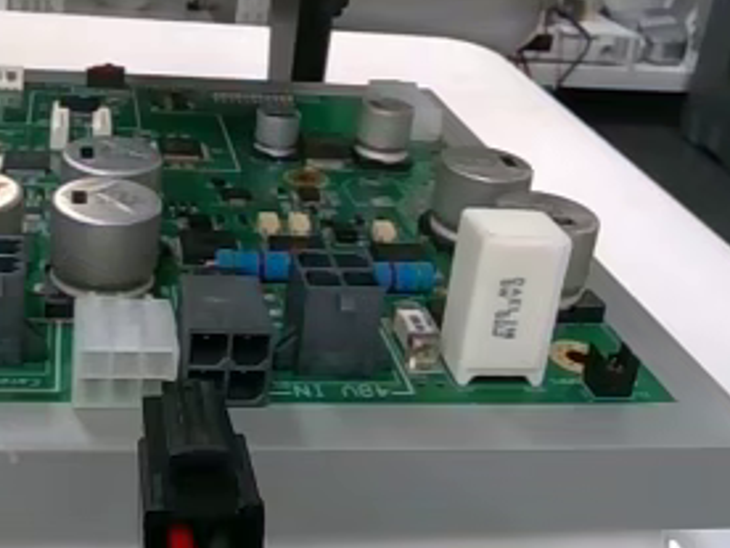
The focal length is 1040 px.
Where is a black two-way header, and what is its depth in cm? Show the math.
Pixel: (231, 334)
Edges: (181, 338), (271, 338)
Apparent size = 271 − 181 = 90 px
Real size ≈ 1.3 cm
Depth = focal length × real size ÷ apparent size = 1040 × 1.3 ÷ 90 = 15.0 cm
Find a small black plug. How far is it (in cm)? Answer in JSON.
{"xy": [197, 483], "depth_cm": 11.1}
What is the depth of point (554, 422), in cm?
14.8
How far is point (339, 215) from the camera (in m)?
0.209
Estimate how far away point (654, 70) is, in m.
2.893
